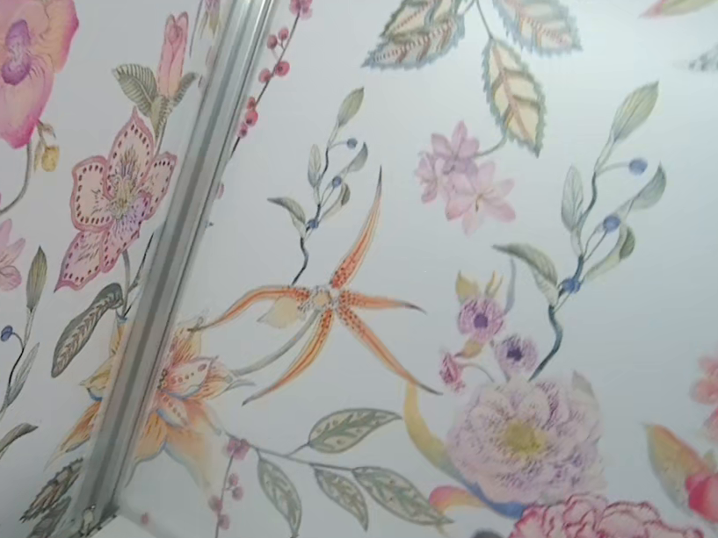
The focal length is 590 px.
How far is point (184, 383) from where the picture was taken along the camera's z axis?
61.7cm

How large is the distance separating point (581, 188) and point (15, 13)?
0.472m

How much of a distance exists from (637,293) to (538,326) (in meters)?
0.076

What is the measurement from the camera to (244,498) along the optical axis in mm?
614

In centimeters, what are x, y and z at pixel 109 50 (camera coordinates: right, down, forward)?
(-17.9, -15.1, 39.6)

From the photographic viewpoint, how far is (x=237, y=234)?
60.5 cm

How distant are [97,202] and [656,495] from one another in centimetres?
50.7

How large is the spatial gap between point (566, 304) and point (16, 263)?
457mm

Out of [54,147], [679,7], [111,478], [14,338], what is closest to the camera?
[54,147]

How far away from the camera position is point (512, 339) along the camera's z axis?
59.0 cm

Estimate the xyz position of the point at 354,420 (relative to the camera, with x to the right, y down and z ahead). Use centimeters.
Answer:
(-1.1, 13.6, 60.3)

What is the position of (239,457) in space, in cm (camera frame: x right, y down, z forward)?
(-12.6, 18.3, 61.4)

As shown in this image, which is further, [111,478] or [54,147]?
[111,478]

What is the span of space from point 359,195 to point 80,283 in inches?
10.89

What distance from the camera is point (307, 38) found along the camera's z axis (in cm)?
59.1

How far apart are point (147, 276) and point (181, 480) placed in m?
0.212

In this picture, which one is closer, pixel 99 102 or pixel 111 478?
pixel 99 102

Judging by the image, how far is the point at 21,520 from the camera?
0.496 meters

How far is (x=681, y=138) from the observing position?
0.572 metres

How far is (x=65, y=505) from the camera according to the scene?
1.893ft

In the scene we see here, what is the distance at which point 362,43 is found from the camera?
0.587 m

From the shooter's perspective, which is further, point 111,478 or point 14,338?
point 111,478

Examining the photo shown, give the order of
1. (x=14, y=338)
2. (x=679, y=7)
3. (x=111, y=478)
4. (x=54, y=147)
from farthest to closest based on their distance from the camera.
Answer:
(x=111, y=478) > (x=679, y=7) > (x=14, y=338) > (x=54, y=147)
